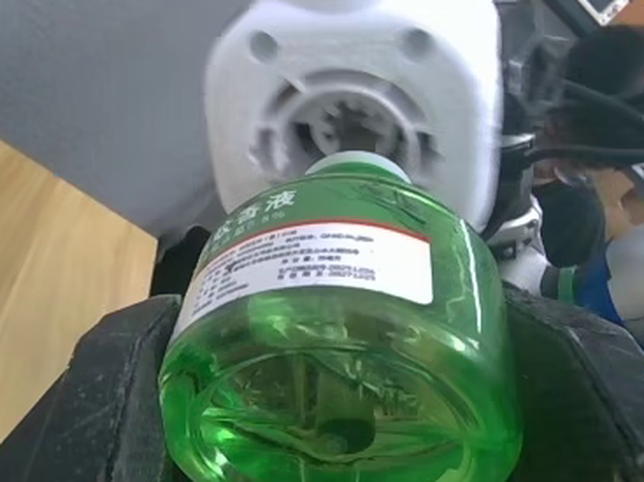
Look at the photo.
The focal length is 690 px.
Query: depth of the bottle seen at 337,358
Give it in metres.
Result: 0.077 metres.
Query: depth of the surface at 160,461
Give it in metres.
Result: 0.080 metres.
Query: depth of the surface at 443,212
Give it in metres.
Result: 0.093 metres.
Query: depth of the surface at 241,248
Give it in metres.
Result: 0.085 metres.
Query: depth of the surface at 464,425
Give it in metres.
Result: 0.080 metres.
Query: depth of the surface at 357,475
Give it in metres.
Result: 0.090 metres.
